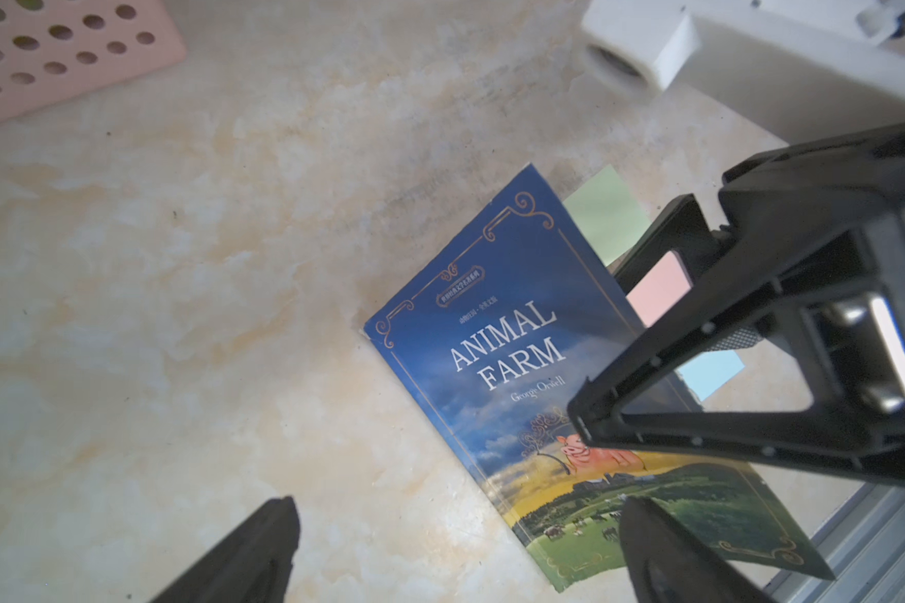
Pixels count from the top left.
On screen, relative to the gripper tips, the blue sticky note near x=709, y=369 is higher.
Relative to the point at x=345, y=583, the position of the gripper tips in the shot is higher.
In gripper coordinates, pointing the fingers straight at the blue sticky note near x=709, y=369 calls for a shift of 8.0 inches right and 2.9 inches down.
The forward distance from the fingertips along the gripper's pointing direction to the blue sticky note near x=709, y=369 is 5.8 inches.
